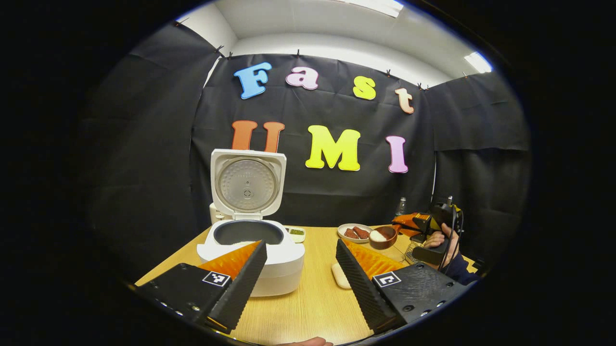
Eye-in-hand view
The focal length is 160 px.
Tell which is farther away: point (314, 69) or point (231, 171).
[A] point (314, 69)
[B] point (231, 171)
A
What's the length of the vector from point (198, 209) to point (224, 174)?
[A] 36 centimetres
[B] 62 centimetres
B
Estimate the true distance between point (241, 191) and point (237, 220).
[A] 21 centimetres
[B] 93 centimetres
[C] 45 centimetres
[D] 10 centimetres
D
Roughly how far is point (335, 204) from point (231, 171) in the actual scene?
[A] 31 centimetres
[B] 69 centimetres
B
